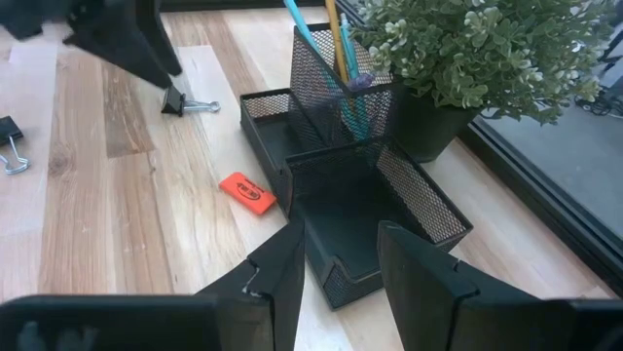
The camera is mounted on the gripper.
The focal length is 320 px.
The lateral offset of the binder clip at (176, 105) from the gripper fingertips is 15.2 cm to the left.
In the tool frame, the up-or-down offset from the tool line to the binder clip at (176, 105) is 1.1 cm up.
